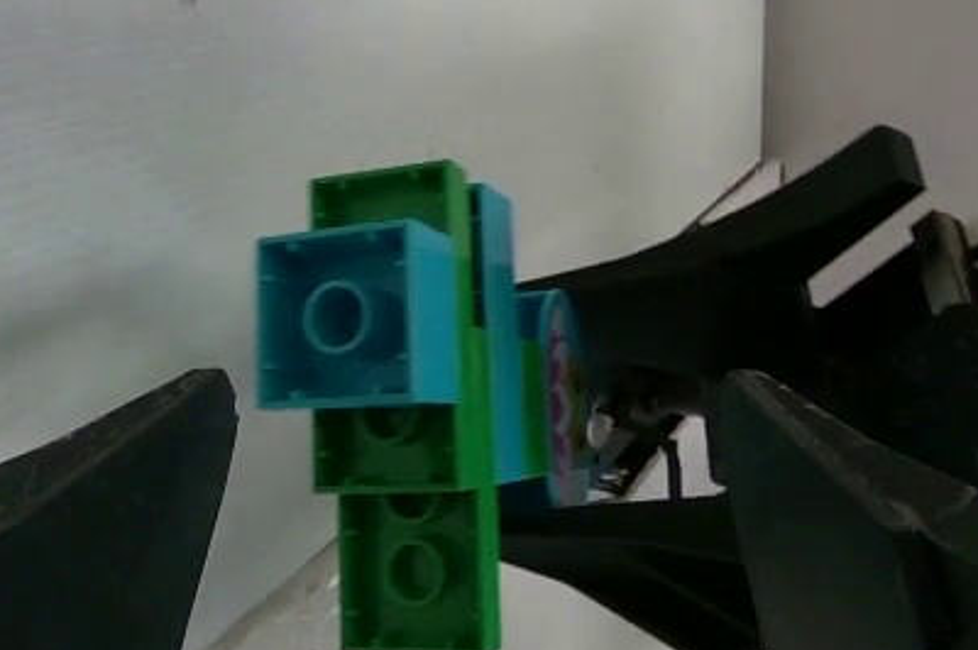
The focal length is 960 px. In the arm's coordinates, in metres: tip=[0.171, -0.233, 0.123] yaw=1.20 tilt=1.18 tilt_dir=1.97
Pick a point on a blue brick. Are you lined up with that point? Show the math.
Blue brick: pixel (355, 296)
Spot straight below the gripper: (436, 380)
Error right in the image ~ -0.007 m
Error up in the image ~ 0.015 m
Image right, in the arm's axes = (cos(yaw), sin(yaw)) = (cos(1.20), sin(1.20)) = (0.362, 0.932)
Image up, in the arm's axes = (-sin(yaw), cos(yaw)) = (-0.932, 0.362)
Move = error right * image right + error up * image up = -0.007 * (0.362, 0.932) + 0.015 * (-0.932, 0.362) = (-0.017, -0.001) m
Goal = tip + move = (0.171, -0.233) + (-0.017, -0.001) = (0.154, -0.234) m
Length of the move = sqrt((-0.017)**2 + (-0.001)**2) = 0.017 m
Lined up (within 0.02 m)? 0.017 < 0.02, so yes
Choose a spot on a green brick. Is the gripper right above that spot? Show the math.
Green brick: pixel (419, 553)
Spot straight below the gripper: (436, 380)
Error right in the image ~ 0.009 m
Error up in the image ~ -0.036 m
Image right, in the arm's axes = (cos(yaw), sin(yaw)) = (cos(1.20), sin(1.20)) = (0.362, 0.932)
Image up, in the arm's axes = (-sin(yaw), cos(yaw)) = (-0.932, 0.362)
Move = error right * image right + error up * image up = 0.009 * (0.362, 0.932) + (-0.036) * (-0.932, 0.362) = (0.037, -0.005) m
Goal = tip + move = (0.171, -0.233) + (0.037, -0.005) = (0.208, -0.238) m
Length of the move = sqrt(0.037**2 + (-0.005)**2) = 0.037 m
Lined up (within 0.02 m)? 0.037 >= 0.02, so no
